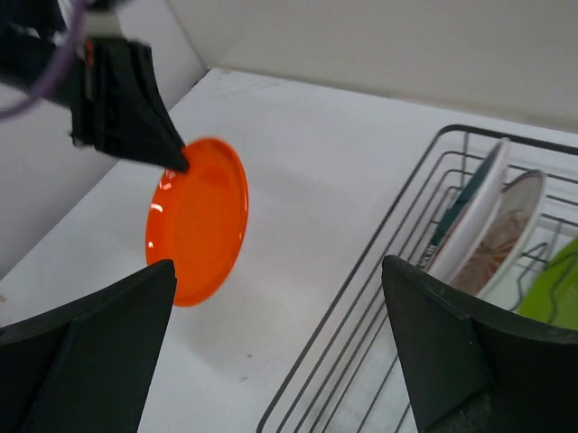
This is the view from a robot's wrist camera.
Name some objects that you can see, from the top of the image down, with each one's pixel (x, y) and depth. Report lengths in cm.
1. white plate: [474, 210], 26.3 cm
2. white plate: [510, 231], 28.2 cm
3. green plate: [552, 298], 32.7 cm
4. metal wire dish rack: [348, 377], 40.4 cm

